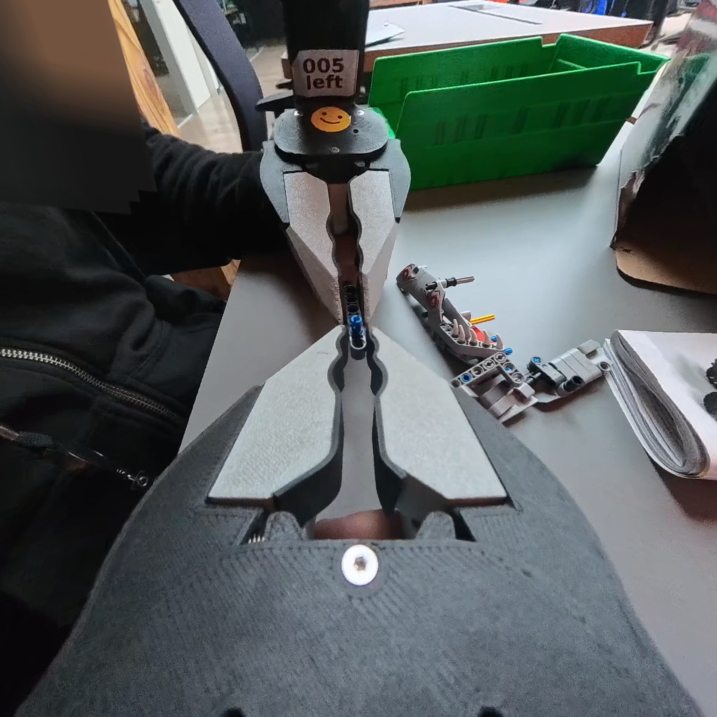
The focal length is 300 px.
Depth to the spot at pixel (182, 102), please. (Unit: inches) About 138.4 inches
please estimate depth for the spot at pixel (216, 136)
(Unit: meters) About 3.058 meters
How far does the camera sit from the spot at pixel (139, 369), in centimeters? About 22.0 centimeters
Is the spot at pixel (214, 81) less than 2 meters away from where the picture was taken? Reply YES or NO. NO
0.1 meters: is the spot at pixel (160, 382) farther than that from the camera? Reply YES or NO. YES
